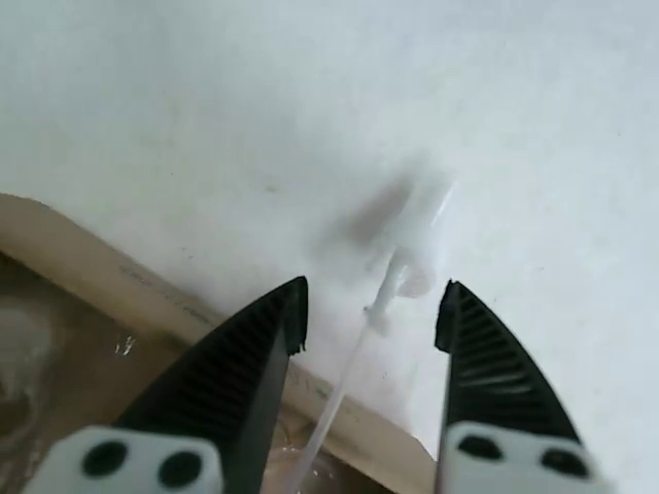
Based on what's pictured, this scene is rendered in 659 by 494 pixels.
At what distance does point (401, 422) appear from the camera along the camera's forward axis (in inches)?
7.20

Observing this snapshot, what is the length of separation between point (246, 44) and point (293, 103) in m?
0.03

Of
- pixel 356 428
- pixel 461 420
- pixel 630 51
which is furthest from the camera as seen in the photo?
pixel 630 51

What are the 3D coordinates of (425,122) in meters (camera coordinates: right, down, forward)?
(0.041, -0.048, 0.190)

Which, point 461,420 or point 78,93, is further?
point 78,93

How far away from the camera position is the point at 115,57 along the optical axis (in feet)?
0.58

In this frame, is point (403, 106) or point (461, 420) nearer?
point (461, 420)

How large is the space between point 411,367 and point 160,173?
12.2 cm

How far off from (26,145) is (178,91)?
0.06 meters

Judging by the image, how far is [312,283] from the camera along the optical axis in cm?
18.1

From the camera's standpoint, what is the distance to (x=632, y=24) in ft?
0.68

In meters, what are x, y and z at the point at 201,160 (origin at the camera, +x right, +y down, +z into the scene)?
(-0.047, -0.031, 0.179)

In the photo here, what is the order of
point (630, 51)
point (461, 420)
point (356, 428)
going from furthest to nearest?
point (630, 51), point (356, 428), point (461, 420)

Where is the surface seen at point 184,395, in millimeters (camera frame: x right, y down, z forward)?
(-27, 29, 89)

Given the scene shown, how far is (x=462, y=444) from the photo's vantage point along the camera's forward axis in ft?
0.26

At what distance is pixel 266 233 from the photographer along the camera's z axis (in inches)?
7.08

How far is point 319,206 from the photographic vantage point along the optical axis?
0.600 ft

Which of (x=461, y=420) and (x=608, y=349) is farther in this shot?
(x=608, y=349)

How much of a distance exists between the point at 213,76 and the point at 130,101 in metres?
0.03

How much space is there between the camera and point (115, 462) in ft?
0.23

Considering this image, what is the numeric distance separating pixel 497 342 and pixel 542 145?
122 mm

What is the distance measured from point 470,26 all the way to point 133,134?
14.2cm

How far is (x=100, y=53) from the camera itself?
0.18 metres
